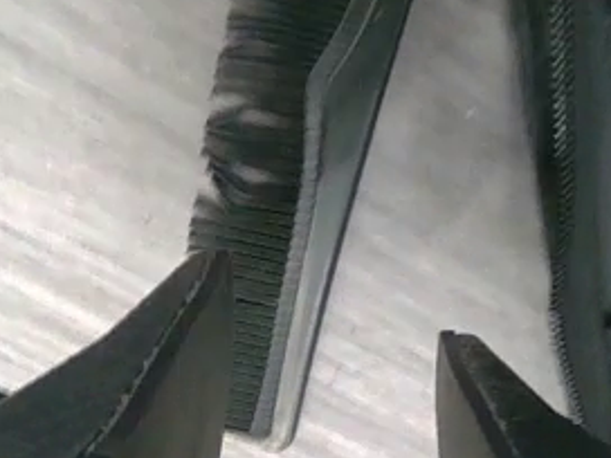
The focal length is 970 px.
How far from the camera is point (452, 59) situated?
0.141 metres

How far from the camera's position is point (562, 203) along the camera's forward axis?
144 millimetres

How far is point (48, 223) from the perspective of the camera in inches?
6.52

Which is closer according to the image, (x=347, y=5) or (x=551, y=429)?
(x=551, y=429)

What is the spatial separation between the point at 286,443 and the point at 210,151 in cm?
7.4

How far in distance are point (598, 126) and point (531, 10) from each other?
2.1cm

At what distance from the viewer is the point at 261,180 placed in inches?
6.08

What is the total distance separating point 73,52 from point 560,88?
0.230ft

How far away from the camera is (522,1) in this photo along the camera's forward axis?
0.418 feet

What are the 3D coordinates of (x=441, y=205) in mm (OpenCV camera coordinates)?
(22, -4, 159)

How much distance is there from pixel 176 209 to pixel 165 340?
48 millimetres

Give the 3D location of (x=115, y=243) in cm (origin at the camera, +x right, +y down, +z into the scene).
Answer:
(-3.2, 0.3, 16.8)

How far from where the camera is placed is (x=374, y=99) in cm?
14.5

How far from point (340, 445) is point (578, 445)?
0.110 m

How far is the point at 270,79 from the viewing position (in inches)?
5.65

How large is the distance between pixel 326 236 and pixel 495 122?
0.034 meters

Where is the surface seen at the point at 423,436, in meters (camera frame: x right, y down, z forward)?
(0.024, 0.043, 0.198)

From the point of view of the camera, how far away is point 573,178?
0.459 feet

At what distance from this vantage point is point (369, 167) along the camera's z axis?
0.154m
